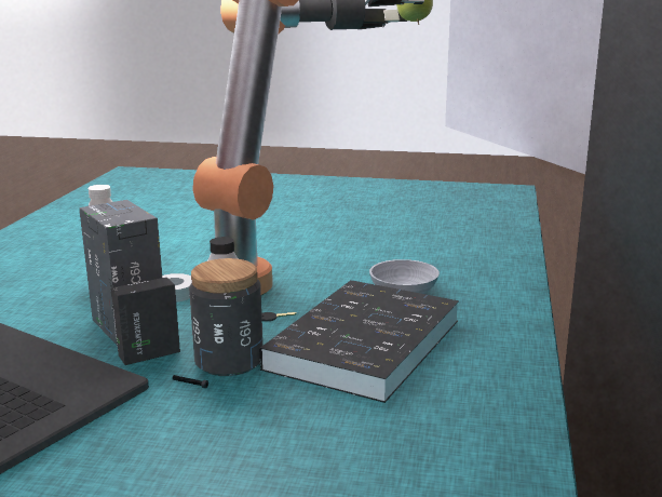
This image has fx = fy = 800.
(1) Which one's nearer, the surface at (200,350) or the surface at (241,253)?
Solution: Weighing the surface at (200,350) against the surface at (241,253) for camera distance, the nearer is the surface at (200,350).
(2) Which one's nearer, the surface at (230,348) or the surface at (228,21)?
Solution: Weighing the surface at (230,348) against the surface at (228,21) for camera distance, the nearer is the surface at (230,348).
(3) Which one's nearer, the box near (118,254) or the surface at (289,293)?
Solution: Weighing the box near (118,254) against the surface at (289,293) for camera distance, the nearer is the box near (118,254).
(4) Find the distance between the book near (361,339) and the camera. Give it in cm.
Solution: The distance between the lens and the book near (361,339) is 94.7cm.
